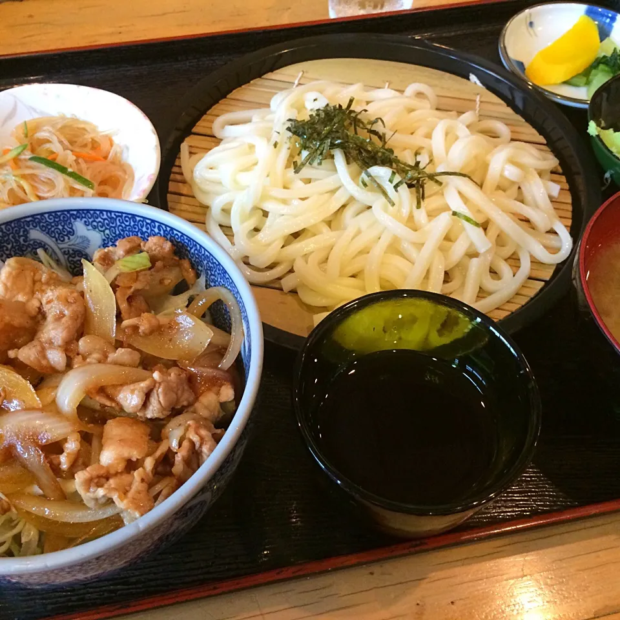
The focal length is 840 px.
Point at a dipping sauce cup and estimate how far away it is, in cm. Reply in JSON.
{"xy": [415, 408], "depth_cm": 33.1}
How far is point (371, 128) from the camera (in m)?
0.431
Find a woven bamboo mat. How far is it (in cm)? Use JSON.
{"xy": [374, 77], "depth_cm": 48.0}
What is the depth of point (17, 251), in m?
0.322
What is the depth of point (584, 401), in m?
0.365
